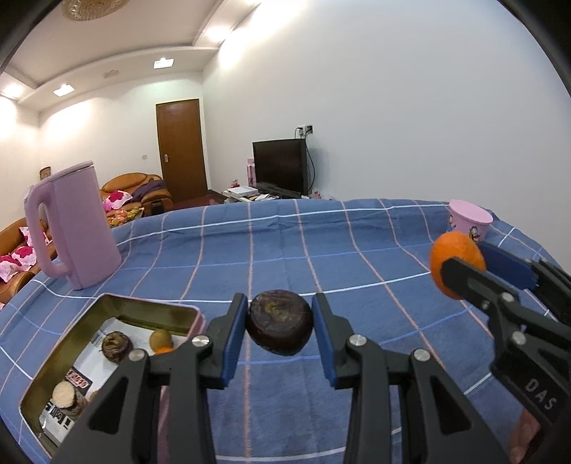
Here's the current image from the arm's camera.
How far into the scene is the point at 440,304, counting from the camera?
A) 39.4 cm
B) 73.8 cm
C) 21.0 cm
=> C
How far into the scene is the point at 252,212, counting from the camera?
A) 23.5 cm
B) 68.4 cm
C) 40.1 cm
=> C
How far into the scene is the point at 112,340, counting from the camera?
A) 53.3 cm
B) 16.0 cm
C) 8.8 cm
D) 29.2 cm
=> B
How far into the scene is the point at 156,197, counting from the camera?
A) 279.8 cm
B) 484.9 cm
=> A
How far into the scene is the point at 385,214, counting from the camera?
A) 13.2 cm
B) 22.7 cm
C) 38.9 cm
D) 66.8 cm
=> C
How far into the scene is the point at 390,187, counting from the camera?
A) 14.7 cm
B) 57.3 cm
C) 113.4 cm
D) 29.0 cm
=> C
